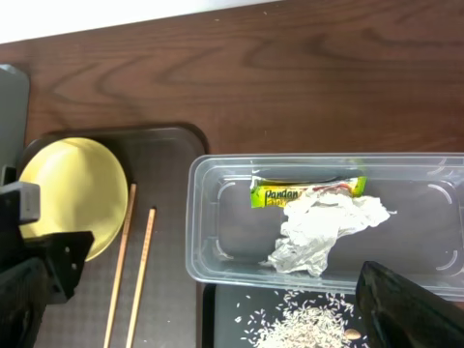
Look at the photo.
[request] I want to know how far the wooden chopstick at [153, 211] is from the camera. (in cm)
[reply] 44.7cm.
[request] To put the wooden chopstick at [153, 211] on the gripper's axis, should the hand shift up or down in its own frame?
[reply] Down.
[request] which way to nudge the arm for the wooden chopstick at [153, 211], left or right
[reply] Left.
